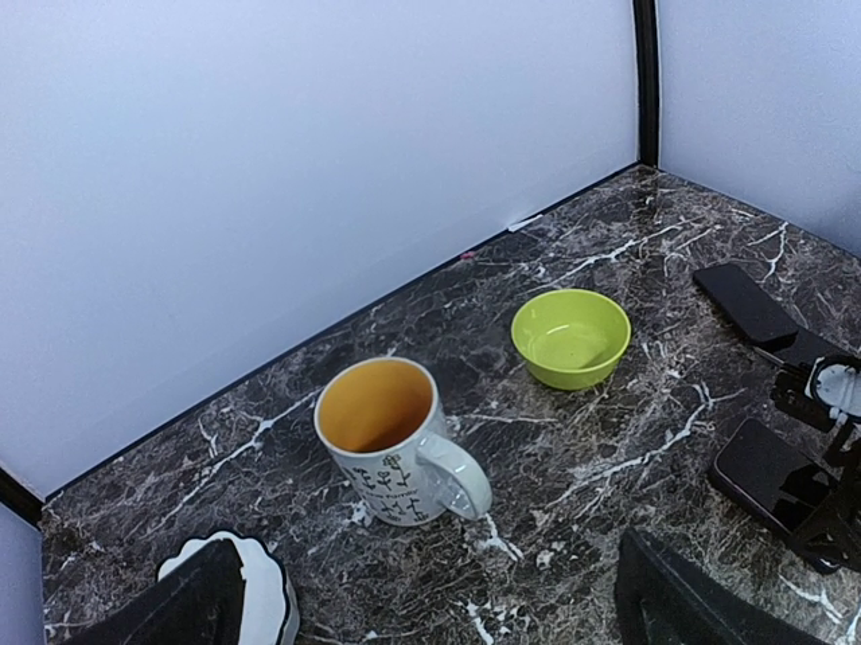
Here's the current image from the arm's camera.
To centre the phone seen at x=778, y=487 by extending the frame, which side should I extend, right or left?
right

Is a right pan the correct fix for the phone being off-centre?
yes

